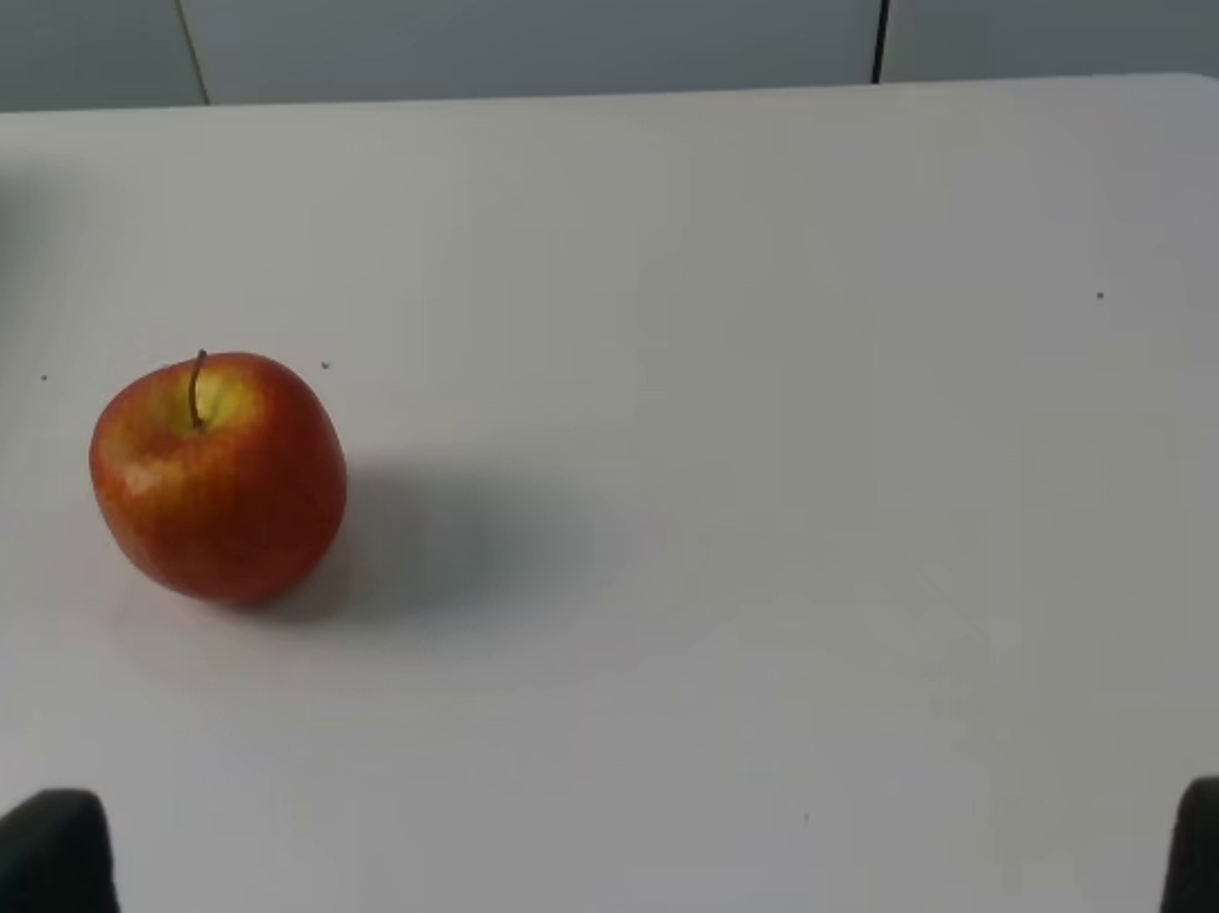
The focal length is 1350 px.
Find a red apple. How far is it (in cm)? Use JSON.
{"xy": [220, 480], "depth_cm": 41.8}
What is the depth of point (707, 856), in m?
0.405
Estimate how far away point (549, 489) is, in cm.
49.9
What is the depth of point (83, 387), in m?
0.536
